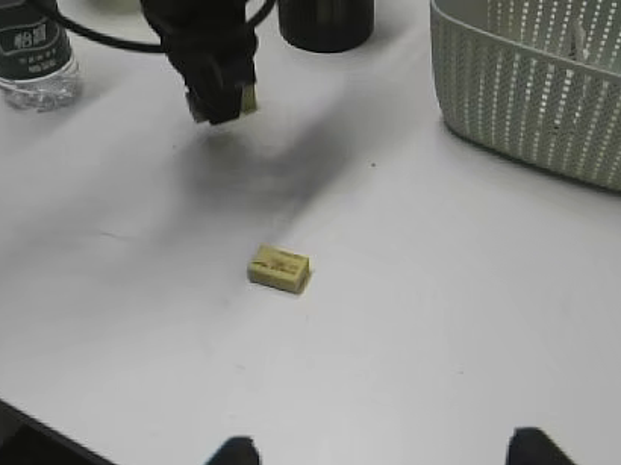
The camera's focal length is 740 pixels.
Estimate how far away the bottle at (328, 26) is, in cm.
58.1
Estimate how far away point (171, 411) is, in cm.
38.9
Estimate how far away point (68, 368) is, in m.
0.40
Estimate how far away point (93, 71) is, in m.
0.57
